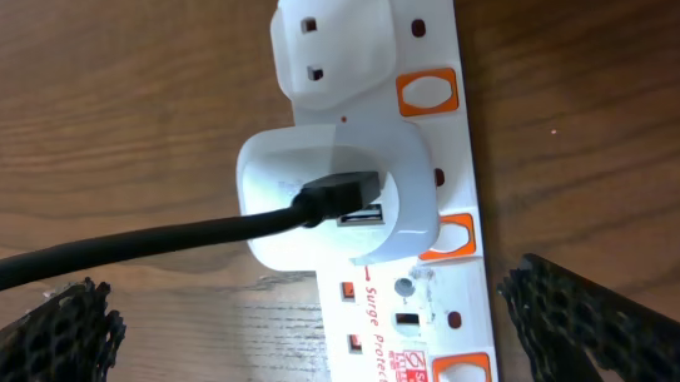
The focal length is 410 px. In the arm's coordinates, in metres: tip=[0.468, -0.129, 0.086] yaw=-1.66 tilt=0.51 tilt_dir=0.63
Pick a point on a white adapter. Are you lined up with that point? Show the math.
White adapter: pixel (363, 30)
Spot straight below the gripper: (334, 255)
Error right in the image: about 0.005 m
Error up in the image: about 0.078 m
Image right, in the arm's axes = (cos(yaw), sin(yaw)) = (cos(-1.66), sin(-1.66)) = (-0.089, -0.996)
Image up, in the arm's axes = (-sin(yaw), cos(yaw)) = (0.996, -0.089)
Move = error right * image right + error up * image up = 0.005 * (-0.089, -0.996) + 0.078 * (0.996, -0.089) = (0.077, -0.012) m
New position = tip + move = (0.468, -0.129) + (0.077, -0.012) = (0.545, -0.141) m
Distance to move = sqrt(0.077^2 + (-0.012)^2) = 0.078 m
Lined up (within 0.02 m)? 0.078 >= 0.02, so no
